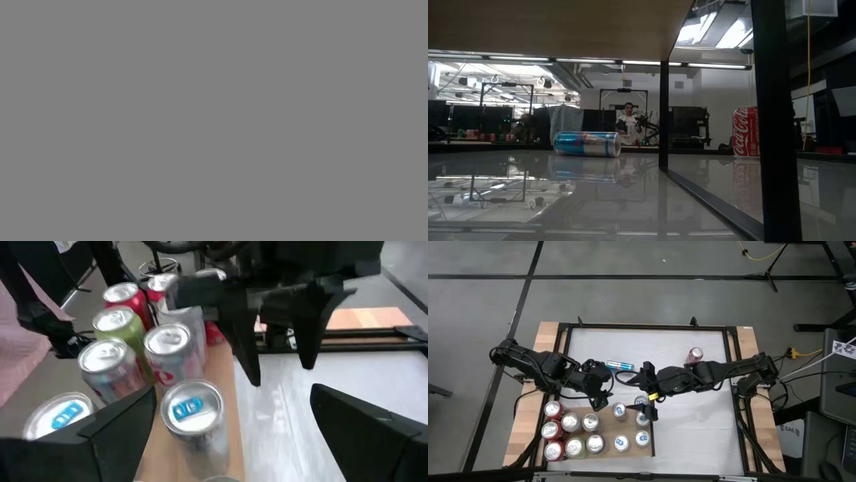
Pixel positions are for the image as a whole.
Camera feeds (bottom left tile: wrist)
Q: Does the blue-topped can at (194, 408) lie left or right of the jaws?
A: Left
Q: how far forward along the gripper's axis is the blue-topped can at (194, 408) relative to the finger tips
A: 58 millimeters
